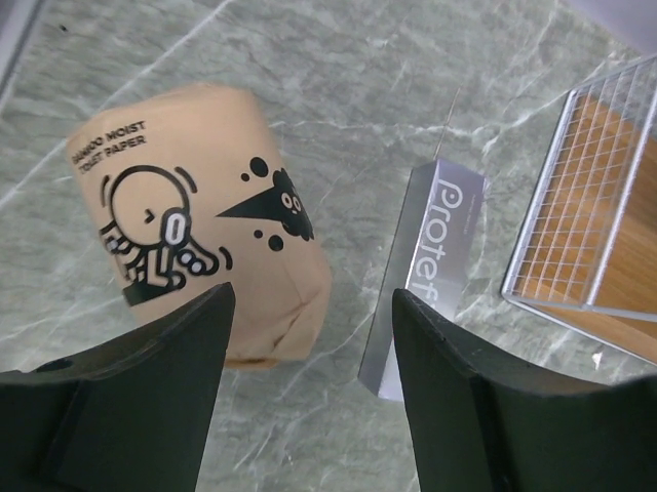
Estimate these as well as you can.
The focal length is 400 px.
Give the depth of point (547, 353) relative to the camera. I need it in cm. Roughly is fine. Just the number.
35
Distance, point (280, 100) to point (417, 238) in cm? Roughly is fine. Just the number.
14
Which is farther out, point (417, 238) or point (269, 234)?
point (417, 238)
In terms of depth, which comes first from the camera: point (280, 100) or point (593, 148)?
point (280, 100)
Taking point (116, 285) as the closer one, how much farther is point (591, 147) in cm? Roughly is fine. Just the number.
9
